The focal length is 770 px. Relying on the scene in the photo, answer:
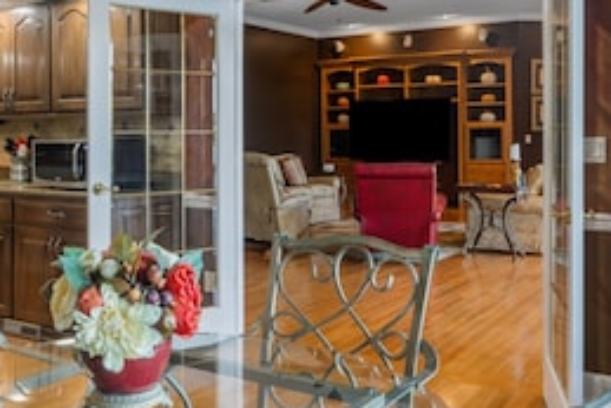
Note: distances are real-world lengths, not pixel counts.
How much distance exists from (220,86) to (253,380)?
8.35ft

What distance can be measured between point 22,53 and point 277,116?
5284 millimetres

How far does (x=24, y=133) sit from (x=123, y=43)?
197cm

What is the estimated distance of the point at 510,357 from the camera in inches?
177

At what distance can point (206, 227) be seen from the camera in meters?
4.47

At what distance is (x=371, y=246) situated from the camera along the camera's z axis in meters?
2.44

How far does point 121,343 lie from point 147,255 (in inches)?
7.4

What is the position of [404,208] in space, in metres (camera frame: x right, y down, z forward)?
(0.92, 0.02, 7.46)

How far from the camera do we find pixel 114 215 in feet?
13.6

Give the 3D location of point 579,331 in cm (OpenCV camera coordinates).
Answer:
(100, 46, 300)

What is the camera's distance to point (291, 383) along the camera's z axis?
210cm

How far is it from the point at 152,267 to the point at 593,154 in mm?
2316

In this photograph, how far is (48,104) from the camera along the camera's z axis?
5.03 metres

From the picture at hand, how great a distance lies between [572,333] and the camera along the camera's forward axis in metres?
3.04

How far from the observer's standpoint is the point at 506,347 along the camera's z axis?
466cm

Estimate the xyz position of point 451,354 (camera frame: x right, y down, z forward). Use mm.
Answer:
(804, 834, 4529)

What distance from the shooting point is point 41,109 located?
507 centimetres

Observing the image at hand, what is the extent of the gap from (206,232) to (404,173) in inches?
131
